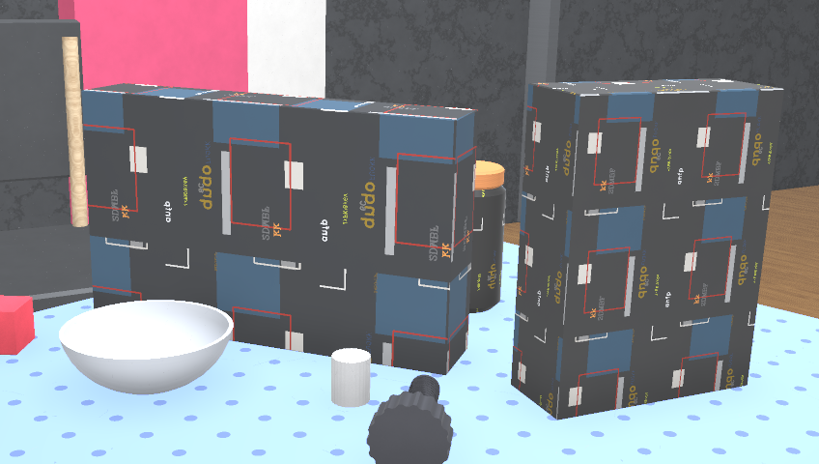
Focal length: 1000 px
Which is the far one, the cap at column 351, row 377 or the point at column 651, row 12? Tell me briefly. The farther one is the point at column 651, row 12.
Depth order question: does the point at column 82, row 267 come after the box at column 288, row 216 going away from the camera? Yes
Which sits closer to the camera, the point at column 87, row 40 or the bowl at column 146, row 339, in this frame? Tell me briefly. I'd say the bowl at column 146, row 339.
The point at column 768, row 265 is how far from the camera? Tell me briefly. 3.46 metres, roughly.
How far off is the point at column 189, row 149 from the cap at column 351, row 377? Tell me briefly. I get 0.22 metres.
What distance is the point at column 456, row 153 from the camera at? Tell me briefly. I'd say 0.68 metres.
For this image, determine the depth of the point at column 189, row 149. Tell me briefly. 0.75 metres.
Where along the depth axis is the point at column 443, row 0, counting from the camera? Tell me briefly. 3.53 metres or so.
